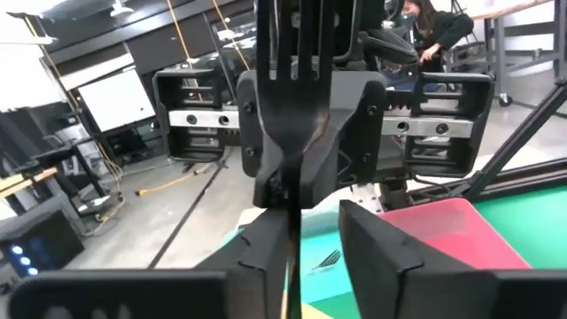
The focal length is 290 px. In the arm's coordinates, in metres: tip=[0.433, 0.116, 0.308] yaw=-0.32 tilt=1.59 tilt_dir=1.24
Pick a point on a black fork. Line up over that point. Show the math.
Black fork: at (292, 105)
Going straight down, the gripper lands at: (313, 212)
Gap right in the picture ≈ 0.003 m
Gap up in the picture ≈ 0.012 m
Picture right, in the arm's axes = (cos(yaw), sin(yaw)) = (cos(-0.32), sin(-0.32)) = (0.949, -0.315)
Picture up, in the arm's axes = (-sin(yaw), cos(yaw)) = (0.315, 0.949)
Move = gap right · picture right + gap up · picture up = 0.003 · (0.949, -0.315) + 0.012 · (0.315, 0.949) = (0.007, 0.010) m
Target = tip + move = (0.433, 0.116) + (0.007, 0.010) = (0.440, 0.126) m
Length of the move = √(0.007² + 0.010²) = 0.012 m
Lined up before the move (within 0.02 m)? 0.012 < 0.02, so yes
